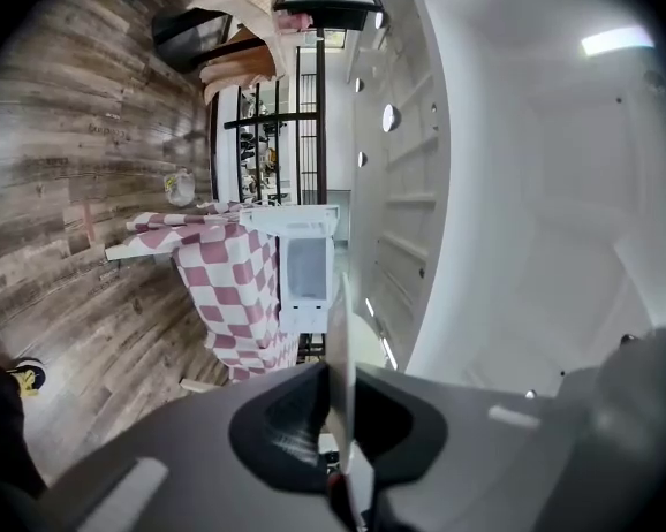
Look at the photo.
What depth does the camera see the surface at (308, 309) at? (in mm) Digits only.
767
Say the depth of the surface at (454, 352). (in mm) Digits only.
2348
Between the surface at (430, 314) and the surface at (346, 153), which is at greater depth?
surface at (346, 153)
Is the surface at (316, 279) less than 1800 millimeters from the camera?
Yes
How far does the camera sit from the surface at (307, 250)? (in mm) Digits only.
800
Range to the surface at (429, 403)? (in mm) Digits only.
50
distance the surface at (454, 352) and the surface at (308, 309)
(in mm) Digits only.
2917
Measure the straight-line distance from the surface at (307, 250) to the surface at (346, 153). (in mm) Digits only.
5623
